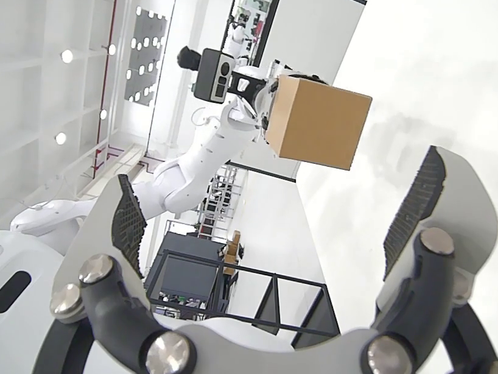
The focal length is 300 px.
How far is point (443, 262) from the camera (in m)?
0.067
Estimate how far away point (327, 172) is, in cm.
67.7
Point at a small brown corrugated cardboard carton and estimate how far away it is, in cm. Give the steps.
Position in the image: (317, 121)
Opposite edges: (305, 161), (326, 85)
Apparent size = sqrt((326 - 305)^2 + (161 - 85)^2) = 79 px
Physical size ≈ 8.0 cm
Depth = focal length * physical size / apparent size = 300 * 8.0 / 79 = 30.4 cm
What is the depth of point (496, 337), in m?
0.218
